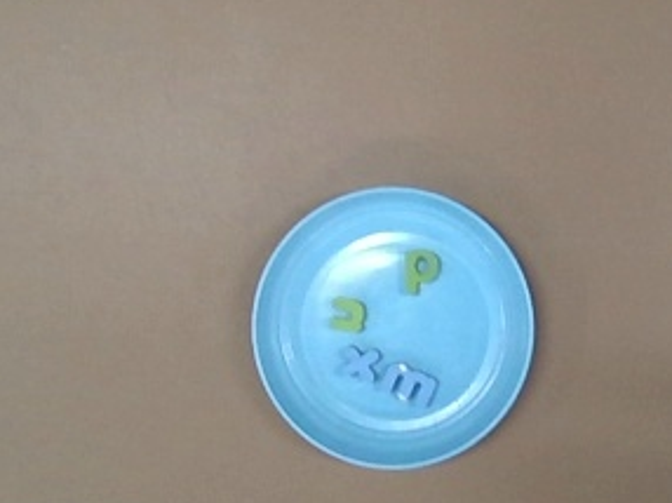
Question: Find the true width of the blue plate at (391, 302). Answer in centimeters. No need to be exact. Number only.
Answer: 20

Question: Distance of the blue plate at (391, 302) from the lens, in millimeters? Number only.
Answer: 664

